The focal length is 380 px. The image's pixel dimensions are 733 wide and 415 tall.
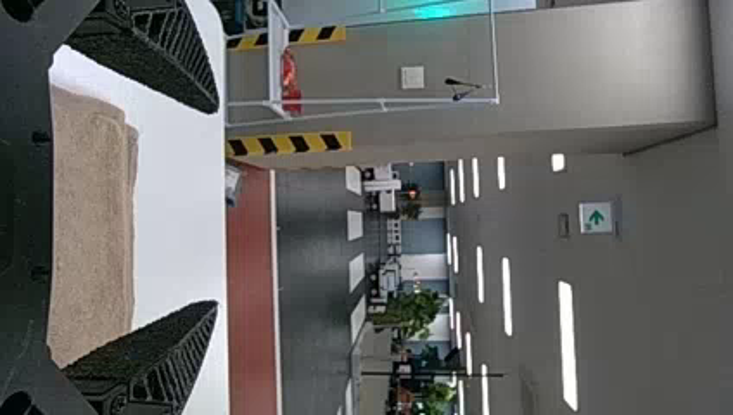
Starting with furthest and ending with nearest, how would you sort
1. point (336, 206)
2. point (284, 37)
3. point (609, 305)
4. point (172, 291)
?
point (336, 206) → point (609, 305) → point (284, 37) → point (172, 291)

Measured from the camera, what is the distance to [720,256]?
1.924 m

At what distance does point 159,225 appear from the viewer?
46.9 cm

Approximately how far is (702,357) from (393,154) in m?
2.111

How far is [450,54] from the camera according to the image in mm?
2086

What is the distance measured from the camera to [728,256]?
187.7 cm

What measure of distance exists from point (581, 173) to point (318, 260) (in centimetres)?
300.5

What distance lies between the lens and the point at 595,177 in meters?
3.170

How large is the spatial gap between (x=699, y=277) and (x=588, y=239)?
4.158ft

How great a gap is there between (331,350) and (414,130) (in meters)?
3.848

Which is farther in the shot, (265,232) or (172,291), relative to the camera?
(265,232)

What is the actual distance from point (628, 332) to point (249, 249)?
2860mm

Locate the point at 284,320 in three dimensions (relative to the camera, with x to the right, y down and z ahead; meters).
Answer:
(-0.744, 1.040, 3.382)

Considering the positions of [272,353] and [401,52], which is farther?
[272,353]

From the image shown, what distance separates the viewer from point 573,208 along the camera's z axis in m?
3.622

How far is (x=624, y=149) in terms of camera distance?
251.1 cm

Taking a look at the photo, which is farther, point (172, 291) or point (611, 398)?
point (611, 398)

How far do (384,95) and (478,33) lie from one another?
24.30 inches

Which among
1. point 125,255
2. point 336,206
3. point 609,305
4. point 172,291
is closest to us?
point 125,255

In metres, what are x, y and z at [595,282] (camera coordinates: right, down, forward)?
(1.989, 0.668, 3.229)

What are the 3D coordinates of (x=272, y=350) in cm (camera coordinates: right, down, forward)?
(-77.9, 119.1, 308.0)

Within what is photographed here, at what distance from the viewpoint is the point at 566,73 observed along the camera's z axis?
199.3 cm

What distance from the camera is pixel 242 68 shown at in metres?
2.224
